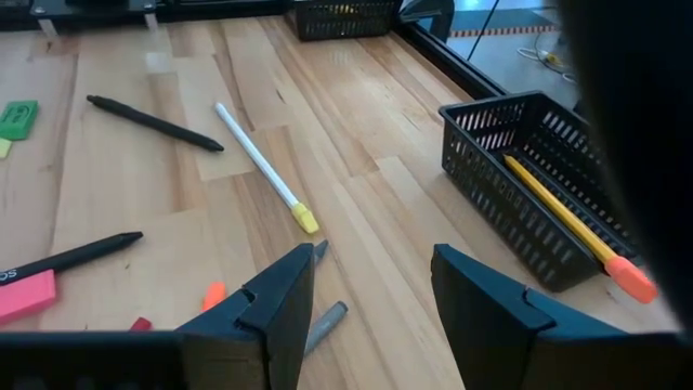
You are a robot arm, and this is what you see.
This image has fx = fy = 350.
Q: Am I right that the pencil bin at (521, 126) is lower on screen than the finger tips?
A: No.
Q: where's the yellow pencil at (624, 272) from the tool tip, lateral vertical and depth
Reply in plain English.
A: The three-part move needed to put the fingertips on the yellow pencil at (624, 272) is 12.0 centimeters to the right, 3.4 centimeters down and 4.5 centimeters forward.
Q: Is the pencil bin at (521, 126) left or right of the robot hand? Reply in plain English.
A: To reach the pencil bin at (521, 126), the hand has to go right.
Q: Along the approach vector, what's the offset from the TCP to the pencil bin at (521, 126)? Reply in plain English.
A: The approach-axis offset between the TCP and the pencil bin at (521, 126) is 21.7 centimeters.
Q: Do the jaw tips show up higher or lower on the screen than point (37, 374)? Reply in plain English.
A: In the photo, the jaw tips appear higher than point (37, 374).
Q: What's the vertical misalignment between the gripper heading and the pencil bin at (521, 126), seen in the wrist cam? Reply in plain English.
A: In the end effector frame, the vertical misalignment between the approach axis and the pencil bin at (521, 126) is 0.6 centimeters up.
